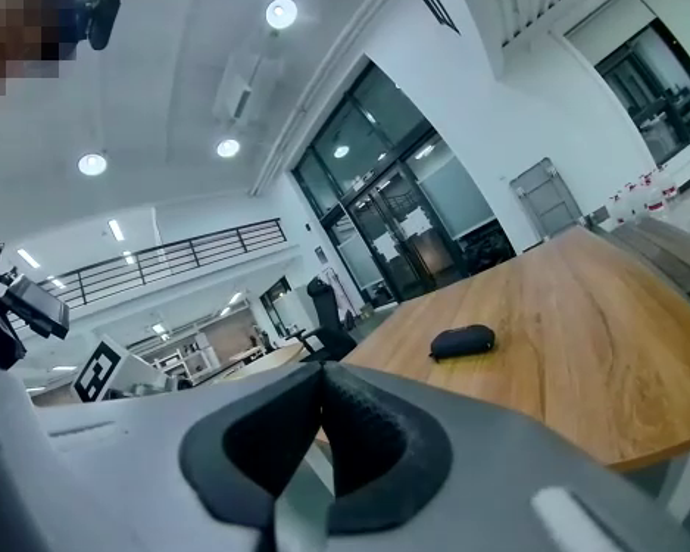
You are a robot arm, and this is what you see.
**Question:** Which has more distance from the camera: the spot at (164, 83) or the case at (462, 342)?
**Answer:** spot at (164, 83)

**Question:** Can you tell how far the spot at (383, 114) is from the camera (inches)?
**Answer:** 139.4

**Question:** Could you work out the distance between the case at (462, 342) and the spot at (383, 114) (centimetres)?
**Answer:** 444.6

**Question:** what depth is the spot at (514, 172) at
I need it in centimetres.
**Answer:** 239.1

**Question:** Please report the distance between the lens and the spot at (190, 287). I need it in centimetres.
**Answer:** 393.8

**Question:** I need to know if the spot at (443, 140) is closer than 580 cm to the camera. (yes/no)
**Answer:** Yes.

